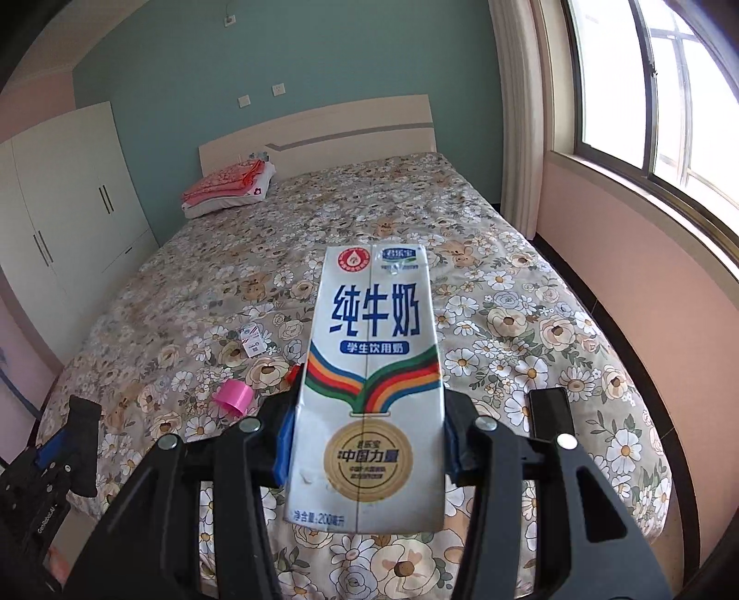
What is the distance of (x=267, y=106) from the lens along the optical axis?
63.75 inches

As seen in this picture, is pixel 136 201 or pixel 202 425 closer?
pixel 202 425

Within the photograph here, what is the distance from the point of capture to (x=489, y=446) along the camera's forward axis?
66mm

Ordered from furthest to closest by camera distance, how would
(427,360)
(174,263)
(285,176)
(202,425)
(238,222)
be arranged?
(285,176) → (238,222) → (174,263) → (202,425) → (427,360)

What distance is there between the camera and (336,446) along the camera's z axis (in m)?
0.077

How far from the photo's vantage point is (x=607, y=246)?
97.6cm

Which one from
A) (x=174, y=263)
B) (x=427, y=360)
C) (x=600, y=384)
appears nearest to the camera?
(x=427, y=360)

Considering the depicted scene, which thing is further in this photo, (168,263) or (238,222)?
(238,222)

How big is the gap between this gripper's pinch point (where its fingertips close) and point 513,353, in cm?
45.9

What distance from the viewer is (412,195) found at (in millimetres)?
1227

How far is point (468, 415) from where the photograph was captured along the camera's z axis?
0.266ft

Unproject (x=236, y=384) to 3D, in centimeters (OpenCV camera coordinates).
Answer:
(-24.4, 15.5, 47.8)

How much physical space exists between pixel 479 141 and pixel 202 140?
7.048 feet

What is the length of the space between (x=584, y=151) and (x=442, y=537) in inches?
73.74

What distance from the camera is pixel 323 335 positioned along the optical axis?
0.103m

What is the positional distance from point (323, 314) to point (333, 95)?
2092 millimetres

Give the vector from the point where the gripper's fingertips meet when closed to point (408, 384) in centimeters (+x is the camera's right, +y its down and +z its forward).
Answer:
(1.2, -1.0, -4.1)

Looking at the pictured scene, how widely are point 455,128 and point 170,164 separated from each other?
2.333 m

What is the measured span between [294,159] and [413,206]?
1.178 meters

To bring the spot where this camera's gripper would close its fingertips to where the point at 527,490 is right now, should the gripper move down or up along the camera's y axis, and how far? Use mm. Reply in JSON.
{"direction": "down", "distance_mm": 235}

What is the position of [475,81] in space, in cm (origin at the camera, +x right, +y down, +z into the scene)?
(77.2, -156.1, 144.2)

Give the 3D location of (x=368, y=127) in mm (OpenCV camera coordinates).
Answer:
(13, -1209, 1697)

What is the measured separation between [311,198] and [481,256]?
1.030 meters

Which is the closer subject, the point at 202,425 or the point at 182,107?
the point at 202,425

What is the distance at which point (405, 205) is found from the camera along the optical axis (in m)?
1.122

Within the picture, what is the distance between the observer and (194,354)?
607 millimetres

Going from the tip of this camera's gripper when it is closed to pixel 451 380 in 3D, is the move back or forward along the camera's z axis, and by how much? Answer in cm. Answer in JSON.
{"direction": "forward", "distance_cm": 33.6}
